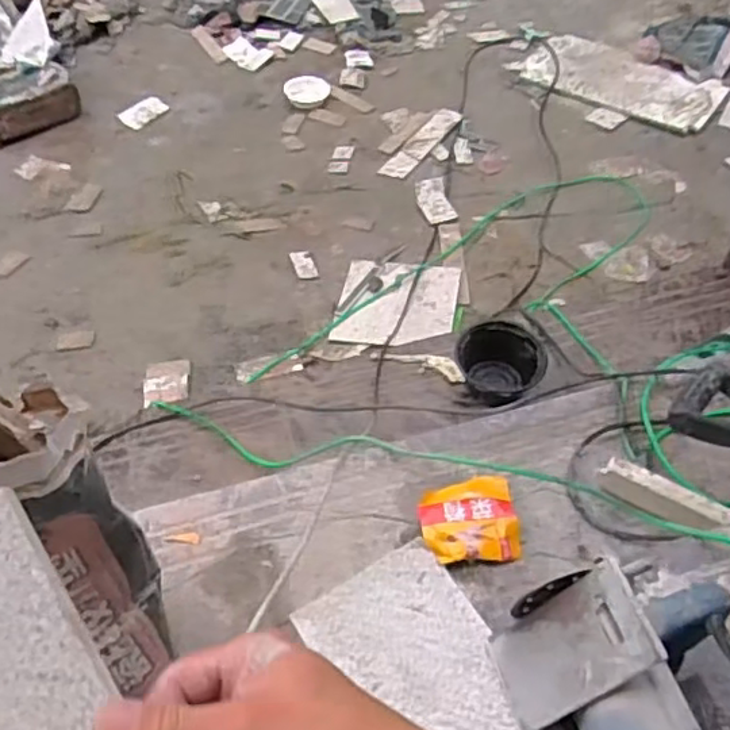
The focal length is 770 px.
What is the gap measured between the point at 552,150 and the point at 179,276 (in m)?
1.199

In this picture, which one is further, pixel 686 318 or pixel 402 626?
pixel 686 318

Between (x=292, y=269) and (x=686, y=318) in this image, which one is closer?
(x=686, y=318)

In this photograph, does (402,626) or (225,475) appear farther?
(225,475)

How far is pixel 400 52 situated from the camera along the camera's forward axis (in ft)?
9.082

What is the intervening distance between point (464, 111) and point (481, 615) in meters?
2.033

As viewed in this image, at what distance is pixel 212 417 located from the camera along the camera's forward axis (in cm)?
146.6

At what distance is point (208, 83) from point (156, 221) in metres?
0.732

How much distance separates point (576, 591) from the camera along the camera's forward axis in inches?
28.53

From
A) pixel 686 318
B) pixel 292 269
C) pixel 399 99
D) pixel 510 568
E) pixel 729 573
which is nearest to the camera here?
pixel 729 573

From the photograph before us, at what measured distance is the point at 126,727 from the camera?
0.315 m

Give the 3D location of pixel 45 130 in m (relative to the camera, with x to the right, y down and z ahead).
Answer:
(-1.000, -0.733, 2.422)

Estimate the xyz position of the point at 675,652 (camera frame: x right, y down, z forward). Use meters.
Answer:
(0.328, 0.304, 0.820)

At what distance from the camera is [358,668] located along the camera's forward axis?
782 mm

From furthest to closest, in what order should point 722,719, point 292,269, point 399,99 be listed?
1. point 399,99
2. point 292,269
3. point 722,719

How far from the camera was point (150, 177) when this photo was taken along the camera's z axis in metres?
2.285

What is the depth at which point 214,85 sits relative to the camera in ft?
8.616

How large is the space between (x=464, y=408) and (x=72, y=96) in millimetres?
1750

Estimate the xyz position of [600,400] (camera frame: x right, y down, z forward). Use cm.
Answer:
(38.2, 5.8, 125.3)

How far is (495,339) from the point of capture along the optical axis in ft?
4.957

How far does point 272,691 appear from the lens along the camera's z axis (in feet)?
1.044

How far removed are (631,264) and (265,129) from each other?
118.0 centimetres

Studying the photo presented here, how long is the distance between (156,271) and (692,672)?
1634 mm
